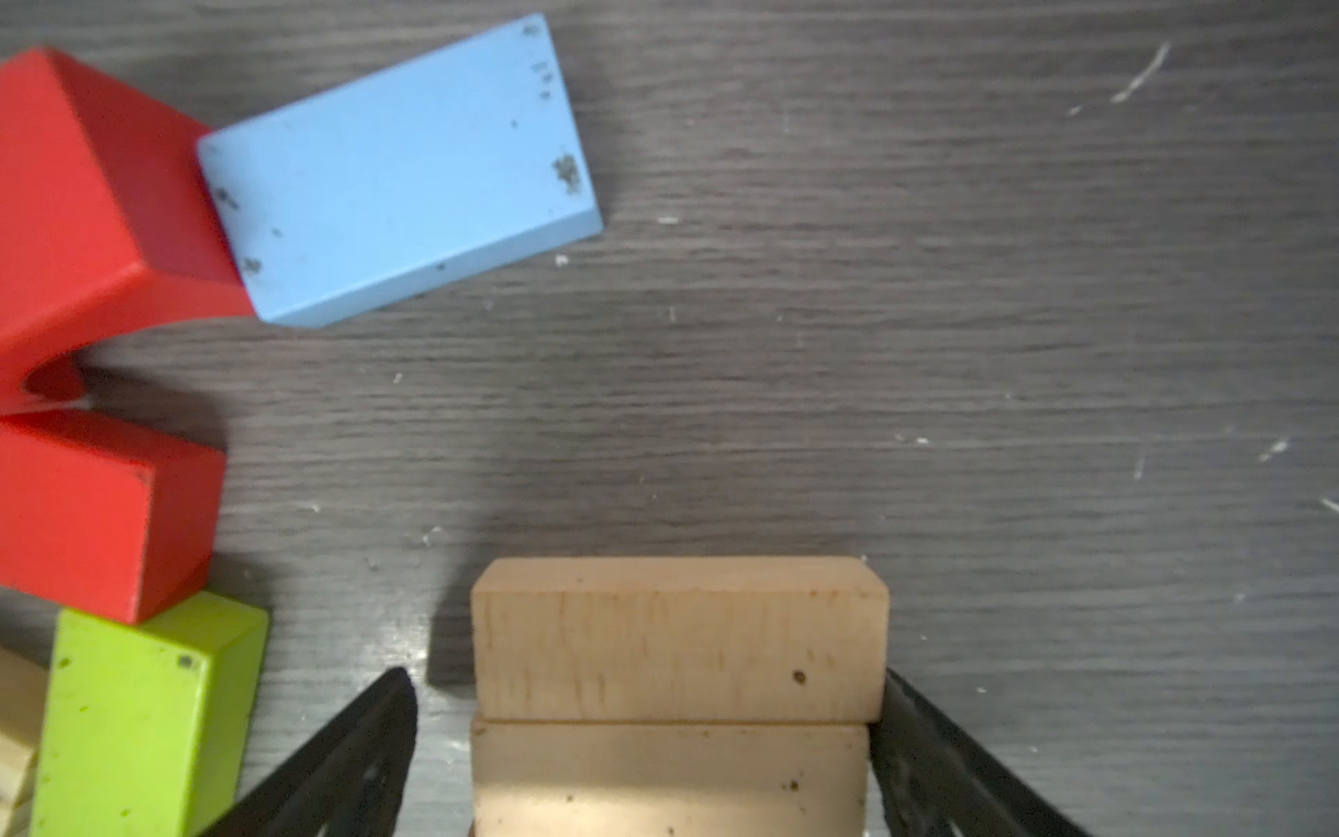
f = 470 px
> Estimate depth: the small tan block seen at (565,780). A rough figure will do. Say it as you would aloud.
Eight centimetres.
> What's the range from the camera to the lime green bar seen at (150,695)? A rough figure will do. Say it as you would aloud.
Nine centimetres.
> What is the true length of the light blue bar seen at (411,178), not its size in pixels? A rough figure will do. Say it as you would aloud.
Six centimetres.
